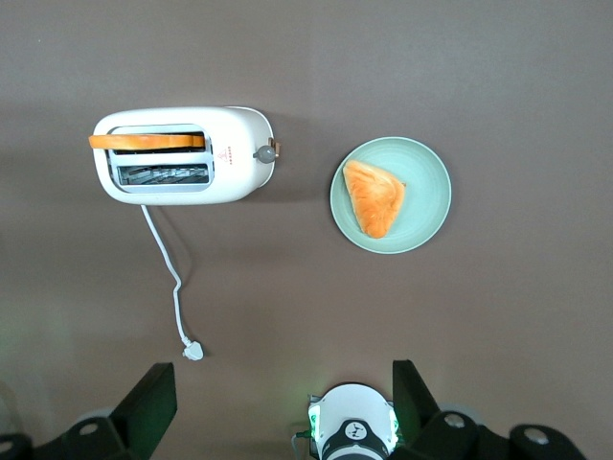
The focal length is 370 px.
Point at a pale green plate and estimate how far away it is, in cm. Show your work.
Pixel: (407, 158)
Endpoints: (330, 195), (450, 195)
Span in pixels = 450 − 330 = 120 px
Physical span ≈ 19.9 cm
Depth = focal length × physical span / span in pixels = 370 × 19.9 / 120 = 61.4 cm
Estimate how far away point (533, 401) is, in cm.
72.4
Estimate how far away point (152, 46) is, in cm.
60.7
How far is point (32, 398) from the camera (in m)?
0.842
